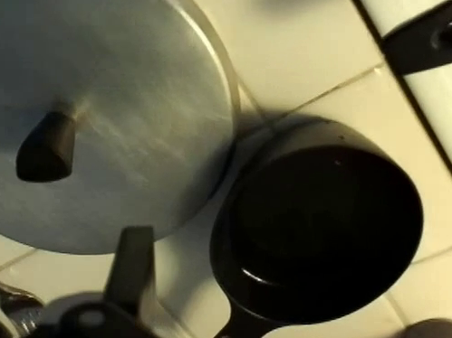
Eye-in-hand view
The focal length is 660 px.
1. Would swinging the camera right bring the long black handle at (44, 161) closer to the middle of the image?
A) yes
B) no
B
2. If I'm setting the black pan at (322, 218) down, will it need more room than the long black handle?
A) no
B) yes
B
